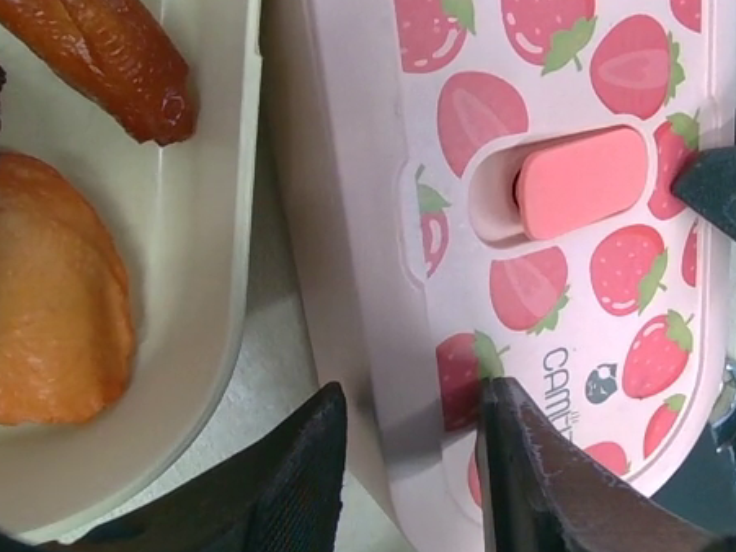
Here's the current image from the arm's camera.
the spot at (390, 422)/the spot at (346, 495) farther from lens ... the spot at (346, 495)
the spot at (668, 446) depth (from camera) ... 17.7 centimeters
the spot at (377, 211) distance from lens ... 12.6 centimeters
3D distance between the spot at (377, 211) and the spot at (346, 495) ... 10.5 centimeters
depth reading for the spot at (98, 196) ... 15.0 centimeters
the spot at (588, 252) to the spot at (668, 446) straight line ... 6.6 centimeters
